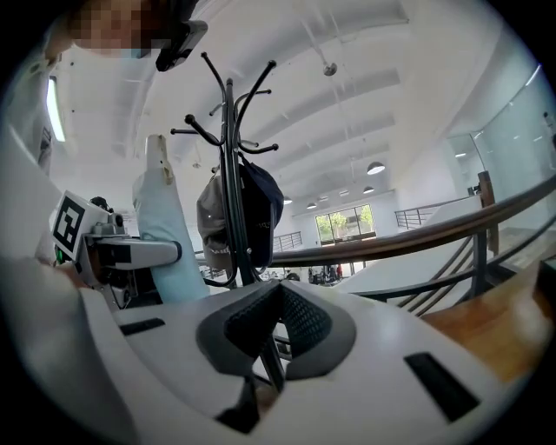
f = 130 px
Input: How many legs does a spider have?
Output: A spider has eight legs.
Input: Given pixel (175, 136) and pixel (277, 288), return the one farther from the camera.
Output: pixel (175, 136)
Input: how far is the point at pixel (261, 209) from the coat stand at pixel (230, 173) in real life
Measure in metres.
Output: 0.11 metres
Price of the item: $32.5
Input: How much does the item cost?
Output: $32.5
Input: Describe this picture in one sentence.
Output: A fisheye view from a gripper shows a black coat stand with dark and grey items hanging on it, beside a railing in a bright white room.
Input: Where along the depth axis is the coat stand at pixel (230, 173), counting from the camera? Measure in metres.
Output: 0.29 metres
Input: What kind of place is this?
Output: A bright indoor space with white walls
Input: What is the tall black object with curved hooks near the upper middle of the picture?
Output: A coat stand
